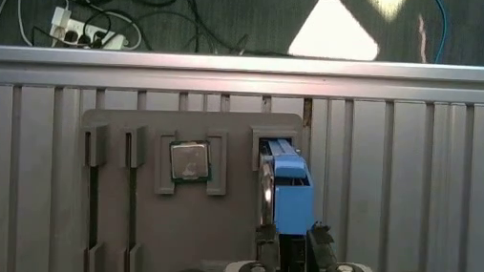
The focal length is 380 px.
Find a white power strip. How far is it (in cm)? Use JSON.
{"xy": [62, 23], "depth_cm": 117.2}
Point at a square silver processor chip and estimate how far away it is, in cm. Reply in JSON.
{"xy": [189, 156], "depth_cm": 34.0}
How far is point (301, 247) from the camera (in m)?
0.21
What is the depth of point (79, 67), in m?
0.36
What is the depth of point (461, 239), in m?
0.36
